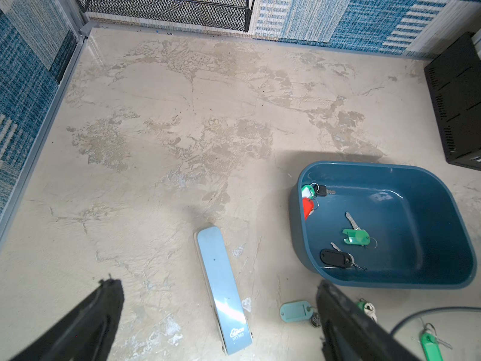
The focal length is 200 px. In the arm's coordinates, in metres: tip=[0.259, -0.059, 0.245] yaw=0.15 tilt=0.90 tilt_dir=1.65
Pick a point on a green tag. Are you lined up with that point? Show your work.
Green tag: at (359, 237)
Going straight down, the gripper lands at: (208, 279)
Error right in the picture ≈ 0.252 m
Error up in the picture ≈ 0.057 m
Picture right, in the arm's axes = (cos(yaw), sin(yaw)) = (cos(0.15), sin(0.15)) = (0.989, 0.149)
Picture up, in the arm's axes = (-sin(yaw), cos(yaw)) = (-0.149, 0.989)
Move = error right × picture right + error up × picture up = 0.252 × (0.989, 0.149) + 0.057 × (-0.149, 0.989) = (0.241, 0.094) m
New position = tip + move = (0.259, -0.059) + (0.241, 0.094) = (0.500, 0.035) m
Distance to move = √(0.241² + 0.094²) = 0.259 m
Lined up (within 0.02 m)? 0.259 ≥ 0.02, so no
